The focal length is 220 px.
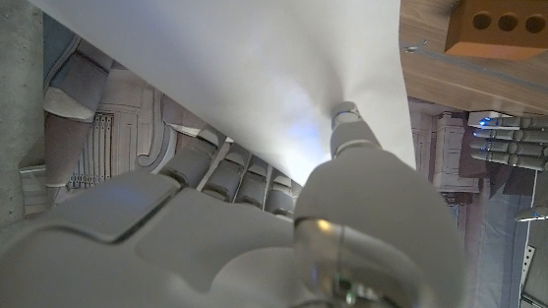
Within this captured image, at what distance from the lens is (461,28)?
264mm

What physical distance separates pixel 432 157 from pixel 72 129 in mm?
1050

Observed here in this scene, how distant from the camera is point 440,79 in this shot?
523 mm

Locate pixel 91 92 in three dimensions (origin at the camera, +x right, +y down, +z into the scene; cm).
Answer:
(-44.3, -14.0, 56.3)

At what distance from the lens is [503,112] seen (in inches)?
26.45

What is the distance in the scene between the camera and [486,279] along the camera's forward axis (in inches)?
30.63

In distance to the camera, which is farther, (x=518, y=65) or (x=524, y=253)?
(x=524, y=253)

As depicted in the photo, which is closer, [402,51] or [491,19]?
[491,19]

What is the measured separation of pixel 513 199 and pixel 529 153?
27.92 inches

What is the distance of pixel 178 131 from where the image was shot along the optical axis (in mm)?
631

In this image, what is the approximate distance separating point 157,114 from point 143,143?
79 mm

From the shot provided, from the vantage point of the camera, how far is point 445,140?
0.73m

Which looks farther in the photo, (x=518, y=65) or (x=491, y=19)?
(x=518, y=65)

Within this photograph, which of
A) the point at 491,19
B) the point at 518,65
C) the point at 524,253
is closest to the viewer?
the point at 491,19

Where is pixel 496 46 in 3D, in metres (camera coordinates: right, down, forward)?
(0.278, -0.124, 0.256)

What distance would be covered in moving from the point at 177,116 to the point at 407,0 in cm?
56.8

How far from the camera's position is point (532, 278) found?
1331 millimetres

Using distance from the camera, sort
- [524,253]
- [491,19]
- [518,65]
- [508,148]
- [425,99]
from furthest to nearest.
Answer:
[524,253], [425,99], [518,65], [508,148], [491,19]

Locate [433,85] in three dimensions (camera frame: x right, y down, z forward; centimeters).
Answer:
(43.3, -17.3, 56.8)

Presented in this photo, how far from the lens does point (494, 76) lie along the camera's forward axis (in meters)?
0.45

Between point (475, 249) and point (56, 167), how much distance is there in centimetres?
131.3

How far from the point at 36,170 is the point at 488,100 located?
1241mm

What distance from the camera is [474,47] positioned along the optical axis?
26.9 centimetres
